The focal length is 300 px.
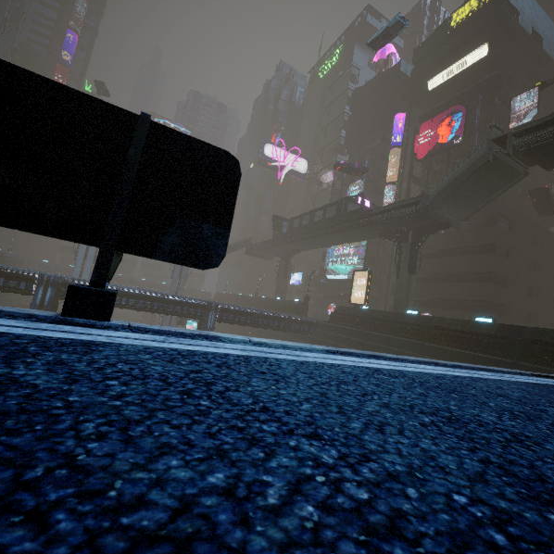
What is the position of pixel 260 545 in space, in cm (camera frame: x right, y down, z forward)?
(-3, 47, 53)

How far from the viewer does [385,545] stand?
0.58 metres

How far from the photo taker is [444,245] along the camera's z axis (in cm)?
3492

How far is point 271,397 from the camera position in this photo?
1388 millimetres

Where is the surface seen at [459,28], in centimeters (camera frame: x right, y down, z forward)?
(2430, -3313, 3928)

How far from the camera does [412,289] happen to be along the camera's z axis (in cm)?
3023

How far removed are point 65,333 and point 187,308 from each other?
27.3 metres

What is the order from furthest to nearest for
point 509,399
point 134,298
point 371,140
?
point 371,140 > point 134,298 > point 509,399

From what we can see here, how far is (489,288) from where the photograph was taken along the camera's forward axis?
29620mm

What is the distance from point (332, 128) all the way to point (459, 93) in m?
38.8

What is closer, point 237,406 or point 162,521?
point 162,521

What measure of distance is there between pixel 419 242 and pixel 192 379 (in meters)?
31.8

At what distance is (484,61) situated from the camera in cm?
3490

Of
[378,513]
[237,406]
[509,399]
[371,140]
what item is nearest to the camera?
[378,513]

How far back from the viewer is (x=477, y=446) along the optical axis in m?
1.24

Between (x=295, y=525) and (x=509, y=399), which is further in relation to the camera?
(x=509, y=399)

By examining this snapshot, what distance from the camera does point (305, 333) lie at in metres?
34.7

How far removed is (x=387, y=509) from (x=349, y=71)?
86.9 metres

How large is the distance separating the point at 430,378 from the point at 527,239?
40282 mm

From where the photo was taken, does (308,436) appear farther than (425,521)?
Yes

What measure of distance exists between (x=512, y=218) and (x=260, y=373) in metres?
39.7

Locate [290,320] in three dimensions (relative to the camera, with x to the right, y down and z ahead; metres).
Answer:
(1.46, 4.76, 33.17)

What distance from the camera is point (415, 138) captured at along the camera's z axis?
39.3m
